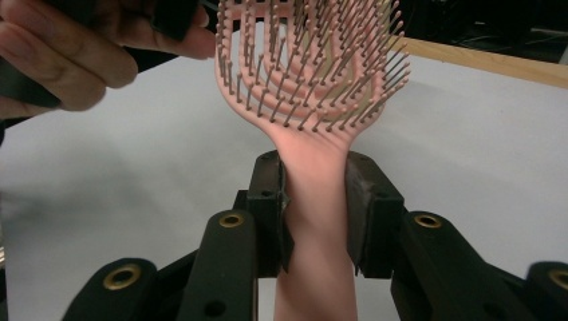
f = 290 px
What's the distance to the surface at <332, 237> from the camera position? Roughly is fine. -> About 3 inches
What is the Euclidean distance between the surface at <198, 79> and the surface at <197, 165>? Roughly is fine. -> About 8 inches
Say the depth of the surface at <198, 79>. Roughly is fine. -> About 18 inches
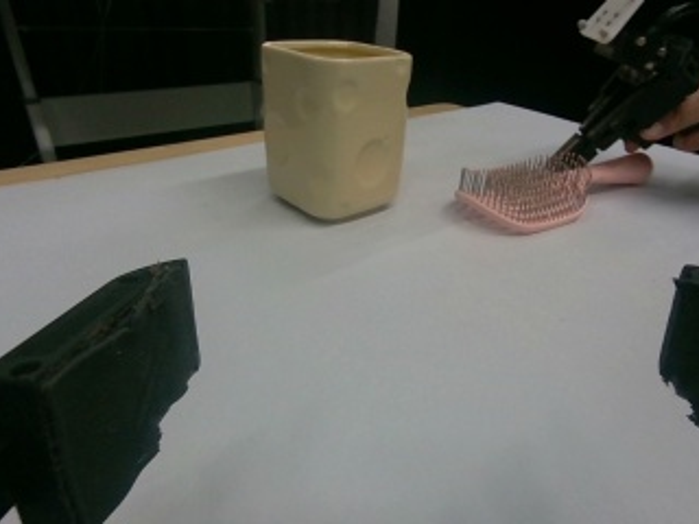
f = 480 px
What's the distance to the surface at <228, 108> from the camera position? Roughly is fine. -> About 72 inches
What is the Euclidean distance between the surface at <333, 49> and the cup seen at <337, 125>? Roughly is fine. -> About 4 inches
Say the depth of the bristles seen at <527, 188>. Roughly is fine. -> About 15 inches
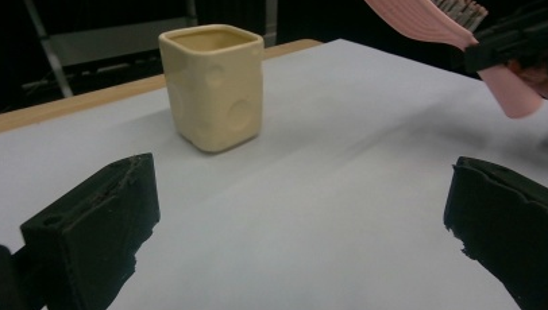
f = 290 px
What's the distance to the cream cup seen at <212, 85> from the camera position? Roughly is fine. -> About 10 inches
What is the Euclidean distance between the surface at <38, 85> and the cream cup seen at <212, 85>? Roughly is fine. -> About 76 inches
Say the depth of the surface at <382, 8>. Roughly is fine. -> About 10 inches
